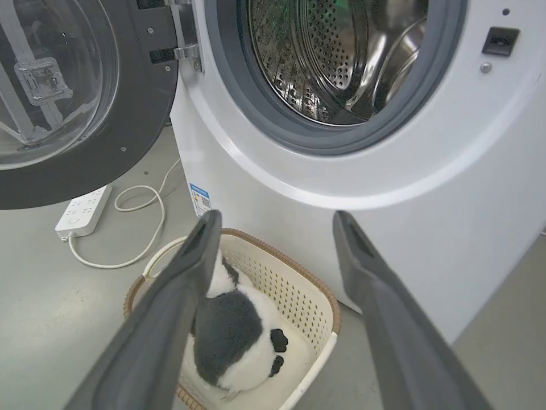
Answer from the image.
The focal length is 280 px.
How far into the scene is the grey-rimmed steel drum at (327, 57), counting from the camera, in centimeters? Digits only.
67.3

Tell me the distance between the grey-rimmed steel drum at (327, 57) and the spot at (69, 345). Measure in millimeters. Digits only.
828

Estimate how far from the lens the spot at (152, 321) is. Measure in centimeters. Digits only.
6.7

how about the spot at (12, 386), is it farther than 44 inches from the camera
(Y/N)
N

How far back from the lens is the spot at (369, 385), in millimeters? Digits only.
457

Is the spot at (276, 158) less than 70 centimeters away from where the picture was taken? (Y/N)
Y

